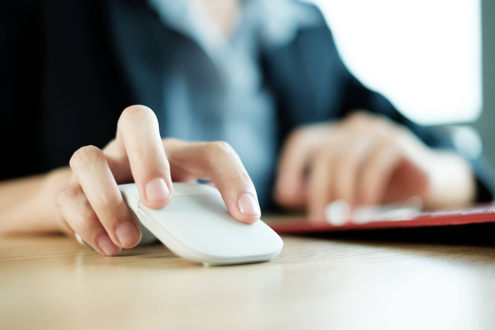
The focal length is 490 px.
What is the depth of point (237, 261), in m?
0.23
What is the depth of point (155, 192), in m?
0.23
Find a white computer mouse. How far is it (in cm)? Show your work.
Position in the image: (203, 227)
Opposite edges: (118, 187), (279, 252)
Apparent size = √((279 − 118)² + (252 − 187)²) = 174 px
Actual size ≈ 8.2 cm
Distance from the camera = focal length × actual size ÷ apparent size = 490 × 8.2 ÷ 174 = 23.1 cm
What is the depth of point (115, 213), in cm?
25.0
